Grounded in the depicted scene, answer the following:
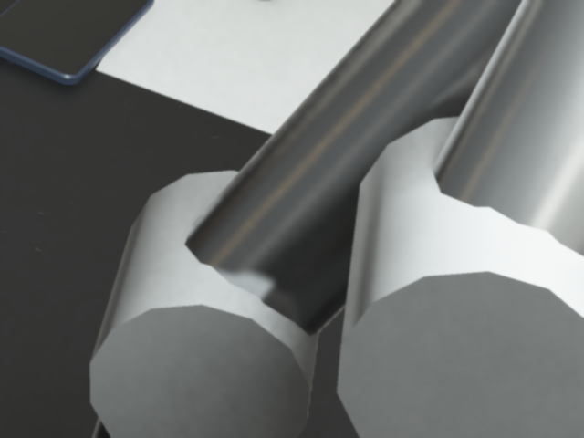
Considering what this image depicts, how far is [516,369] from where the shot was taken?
56.1 centimetres

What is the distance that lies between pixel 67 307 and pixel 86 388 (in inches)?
2.53

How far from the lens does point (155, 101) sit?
3.935 feet

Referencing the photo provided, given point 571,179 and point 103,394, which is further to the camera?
point 103,394

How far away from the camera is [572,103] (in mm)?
562

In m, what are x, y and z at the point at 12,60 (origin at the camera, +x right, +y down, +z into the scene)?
(-0.182, -0.103, 1.183)

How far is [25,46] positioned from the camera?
3.905 ft

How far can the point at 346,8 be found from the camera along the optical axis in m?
1.380

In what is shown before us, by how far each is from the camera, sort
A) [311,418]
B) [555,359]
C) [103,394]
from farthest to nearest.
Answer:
1. [311,418]
2. [103,394]
3. [555,359]

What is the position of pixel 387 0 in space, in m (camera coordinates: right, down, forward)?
(0.074, -0.169, 1.411)

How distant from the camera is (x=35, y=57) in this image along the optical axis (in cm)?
118.3

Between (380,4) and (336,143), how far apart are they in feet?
2.519

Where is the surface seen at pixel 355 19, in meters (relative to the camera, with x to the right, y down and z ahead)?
(0.048, -0.150, 1.370)

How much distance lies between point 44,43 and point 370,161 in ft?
1.953

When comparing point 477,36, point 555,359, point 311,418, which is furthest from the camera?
point 311,418

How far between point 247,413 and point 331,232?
83 mm

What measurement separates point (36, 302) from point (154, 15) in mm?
346

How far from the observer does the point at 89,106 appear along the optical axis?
3.847ft

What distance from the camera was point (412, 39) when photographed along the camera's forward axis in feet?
2.059

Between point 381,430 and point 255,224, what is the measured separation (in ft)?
0.399

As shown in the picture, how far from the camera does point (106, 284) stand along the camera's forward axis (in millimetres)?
1032

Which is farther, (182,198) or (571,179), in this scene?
(182,198)
